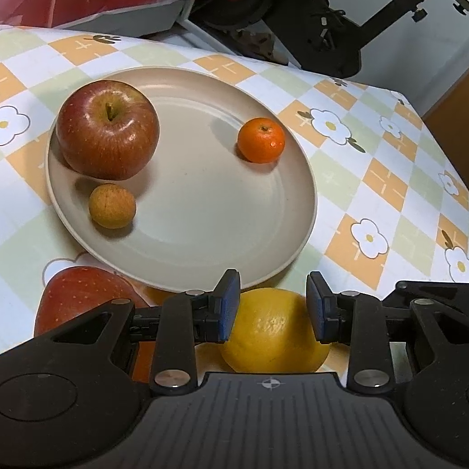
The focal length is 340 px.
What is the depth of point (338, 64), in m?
1.101
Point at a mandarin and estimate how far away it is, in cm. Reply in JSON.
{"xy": [262, 140], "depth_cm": 26.2}
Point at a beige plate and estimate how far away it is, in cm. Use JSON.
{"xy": [234, 237], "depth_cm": 23.1}
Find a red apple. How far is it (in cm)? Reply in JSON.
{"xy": [107, 131], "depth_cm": 17.0}
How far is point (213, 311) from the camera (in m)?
0.108
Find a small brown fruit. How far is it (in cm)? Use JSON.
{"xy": [112, 206], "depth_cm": 17.8}
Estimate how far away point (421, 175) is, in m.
0.410
